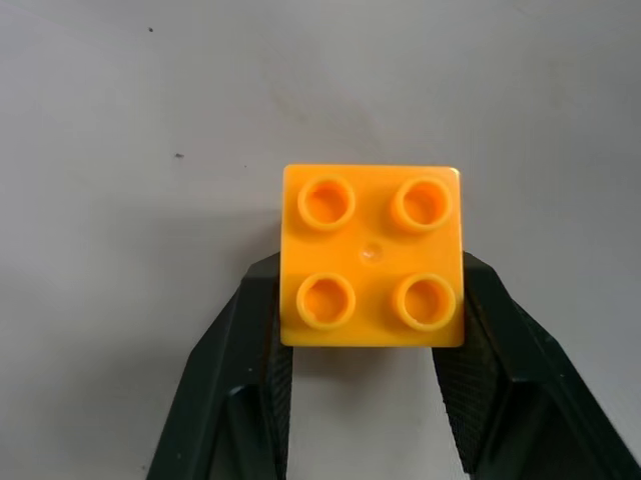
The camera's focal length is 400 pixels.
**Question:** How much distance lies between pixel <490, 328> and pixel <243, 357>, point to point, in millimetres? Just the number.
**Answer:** 40

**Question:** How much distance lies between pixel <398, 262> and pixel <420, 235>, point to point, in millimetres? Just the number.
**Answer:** 7

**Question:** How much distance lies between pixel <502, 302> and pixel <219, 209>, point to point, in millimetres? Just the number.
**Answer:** 73

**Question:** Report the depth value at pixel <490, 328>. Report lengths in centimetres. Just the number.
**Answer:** 6.5

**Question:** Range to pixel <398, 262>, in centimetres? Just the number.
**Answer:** 7.4

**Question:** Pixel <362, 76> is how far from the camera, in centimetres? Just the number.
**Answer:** 11.9

